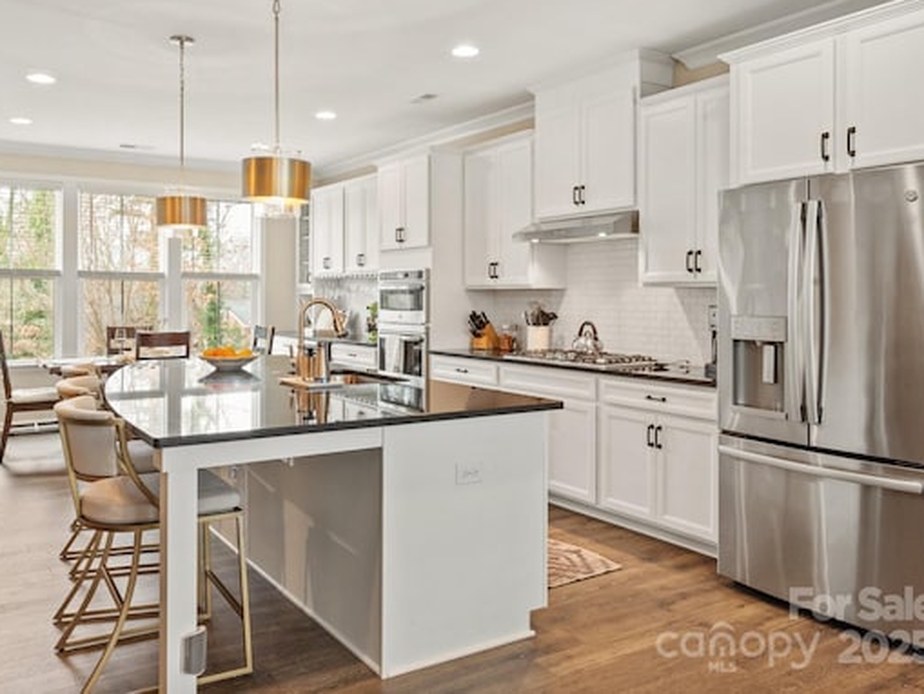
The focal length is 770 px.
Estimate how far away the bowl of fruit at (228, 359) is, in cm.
408.2
